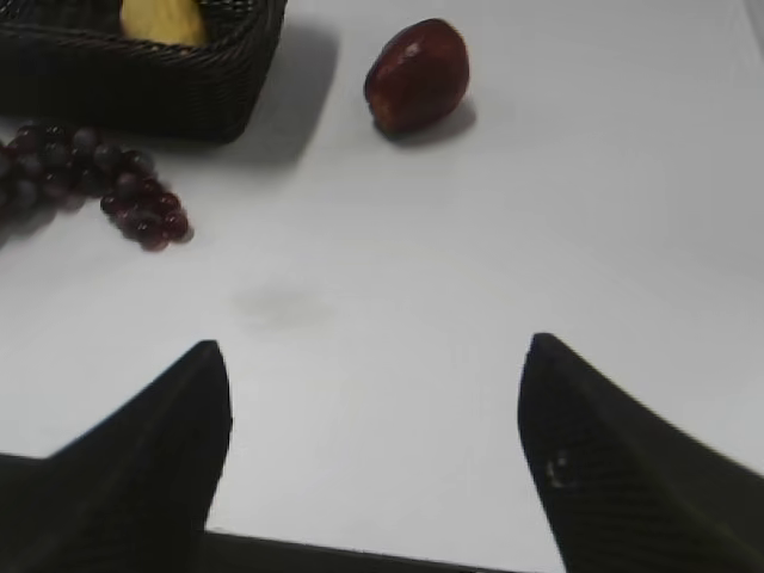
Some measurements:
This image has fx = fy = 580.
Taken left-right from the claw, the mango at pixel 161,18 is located 15.5 centimetres to the left.
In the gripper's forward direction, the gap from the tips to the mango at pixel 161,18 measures 38.3 centimetres.
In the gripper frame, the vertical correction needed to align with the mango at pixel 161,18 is 5.8 centimetres up.
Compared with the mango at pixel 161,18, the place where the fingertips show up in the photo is lower.
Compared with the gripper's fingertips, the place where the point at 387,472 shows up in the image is lower.
